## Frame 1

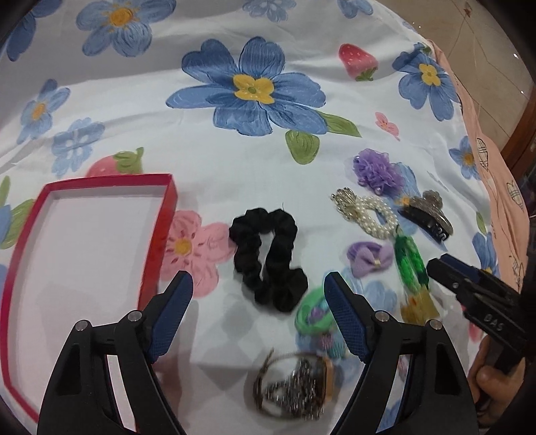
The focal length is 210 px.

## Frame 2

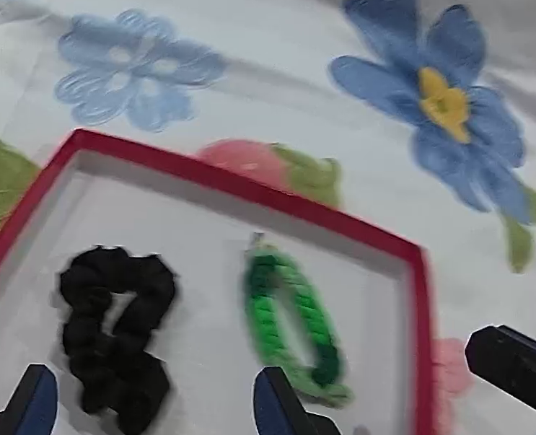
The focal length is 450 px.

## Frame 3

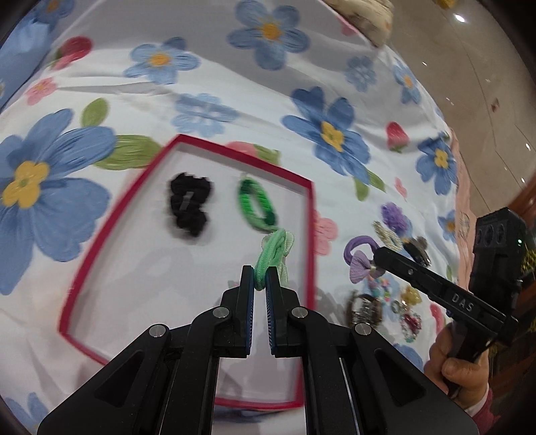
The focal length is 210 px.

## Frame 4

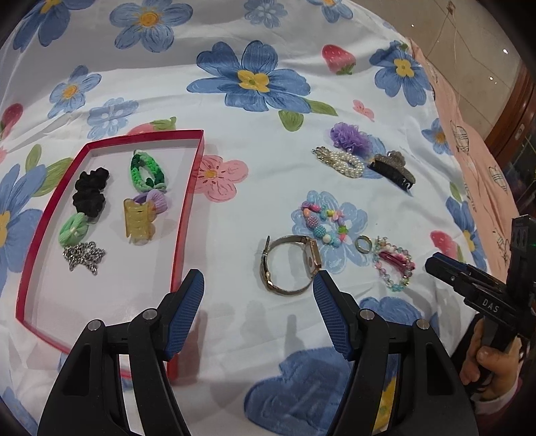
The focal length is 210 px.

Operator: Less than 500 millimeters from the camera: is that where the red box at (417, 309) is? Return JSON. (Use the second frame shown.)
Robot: {"answer": true}
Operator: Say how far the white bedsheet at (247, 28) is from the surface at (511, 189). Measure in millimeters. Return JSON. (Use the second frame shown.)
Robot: {"answer_mm": 308}
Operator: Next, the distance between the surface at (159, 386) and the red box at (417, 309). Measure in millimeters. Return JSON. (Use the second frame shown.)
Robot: {"answer_mm": 148}
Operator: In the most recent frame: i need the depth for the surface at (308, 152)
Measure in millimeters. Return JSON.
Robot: {"answer_mm": 304}
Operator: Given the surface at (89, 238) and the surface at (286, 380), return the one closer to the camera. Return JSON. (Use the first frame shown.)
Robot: {"answer": "surface at (286, 380)"}
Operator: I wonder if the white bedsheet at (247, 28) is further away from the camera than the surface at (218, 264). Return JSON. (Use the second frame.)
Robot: {"answer": true}
